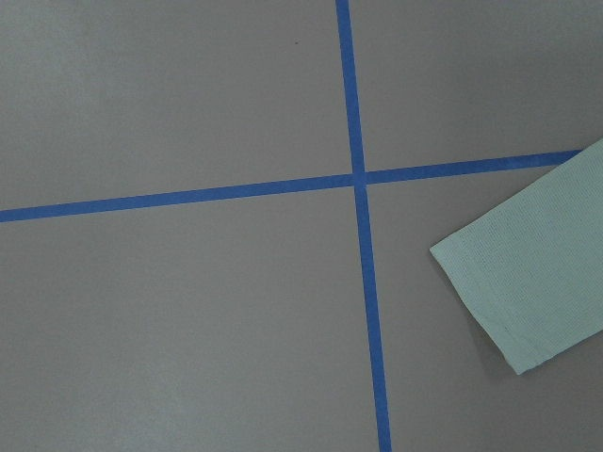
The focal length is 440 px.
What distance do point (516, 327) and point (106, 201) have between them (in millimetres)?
348

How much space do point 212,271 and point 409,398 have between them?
19.1cm

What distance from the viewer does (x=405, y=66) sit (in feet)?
1.128

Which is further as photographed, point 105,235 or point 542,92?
point 105,235

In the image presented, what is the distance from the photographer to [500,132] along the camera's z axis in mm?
341

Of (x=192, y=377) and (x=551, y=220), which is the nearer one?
(x=551, y=220)

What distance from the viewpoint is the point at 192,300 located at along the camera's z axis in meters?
0.365

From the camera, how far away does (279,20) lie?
34.9cm

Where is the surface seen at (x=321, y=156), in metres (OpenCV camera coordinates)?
(0.016, -0.058, 0.351)

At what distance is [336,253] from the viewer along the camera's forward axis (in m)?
0.354

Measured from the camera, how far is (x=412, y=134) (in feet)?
1.134

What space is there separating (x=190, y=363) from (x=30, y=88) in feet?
0.878

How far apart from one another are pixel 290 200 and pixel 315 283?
71 millimetres

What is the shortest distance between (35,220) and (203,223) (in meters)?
0.146

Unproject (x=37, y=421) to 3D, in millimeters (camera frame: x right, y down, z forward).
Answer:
(-231, 168, 379)

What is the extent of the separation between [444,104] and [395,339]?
0.191 m

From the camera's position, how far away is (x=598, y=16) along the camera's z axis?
1.090ft

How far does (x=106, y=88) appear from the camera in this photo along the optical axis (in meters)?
0.361

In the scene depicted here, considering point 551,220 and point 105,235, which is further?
point 105,235

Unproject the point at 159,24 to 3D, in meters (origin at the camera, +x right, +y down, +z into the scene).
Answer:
(-0.116, -0.167, 0.356)

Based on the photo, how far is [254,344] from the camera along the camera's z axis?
0.362 meters
